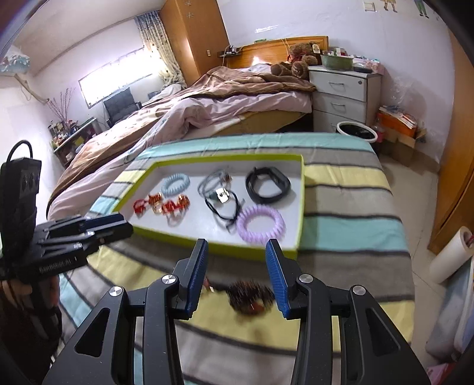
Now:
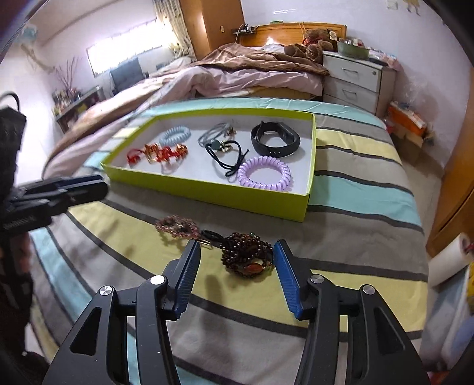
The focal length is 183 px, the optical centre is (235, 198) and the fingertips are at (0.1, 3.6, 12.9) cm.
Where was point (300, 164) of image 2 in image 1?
[291, 209]
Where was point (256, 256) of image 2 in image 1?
[257, 297]
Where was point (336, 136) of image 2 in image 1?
[324, 171]
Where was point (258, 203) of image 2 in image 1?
[255, 255]
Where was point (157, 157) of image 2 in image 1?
[162, 210]
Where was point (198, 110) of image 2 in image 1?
[195, 157]
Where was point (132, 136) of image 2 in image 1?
[136, 183]
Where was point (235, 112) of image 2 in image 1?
[230, 159]
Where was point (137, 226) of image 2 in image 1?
[153, 276]
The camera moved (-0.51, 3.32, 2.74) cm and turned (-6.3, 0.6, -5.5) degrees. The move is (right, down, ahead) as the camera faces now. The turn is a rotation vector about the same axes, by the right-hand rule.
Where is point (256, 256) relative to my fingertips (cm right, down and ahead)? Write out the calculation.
In image 1: (257, 297)
Lens distortion: too large to triangulate
Estimated depth ≈ 12.5 cm
Right of the camera ≈ 1.5 cm
Down from the camera ≈ 4.1 cm
From the fingertips = (right, down, depth) - fingertips = (1.5, 4.1, 12.5) - (0.1, 3.6, 12.9) = (1.4, 0.5, -0.4) cm
Between the fingers? yes
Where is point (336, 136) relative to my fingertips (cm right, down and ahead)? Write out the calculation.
In image 1: (324, 171)
Lens distortion: too large to triangulate
Estimated depth ≈ 21.9 cm
Right of the camera ≈ 14.2 cm
Down from the camera ≈ -8.8 cm
From the fingertips = (right, down, depth) - fingertips = (14.2, -8.8, 21.9) - (0.1, 3.6, 12.9) = (14.1, -12.4, 9.0) cm
Between the fingers? no
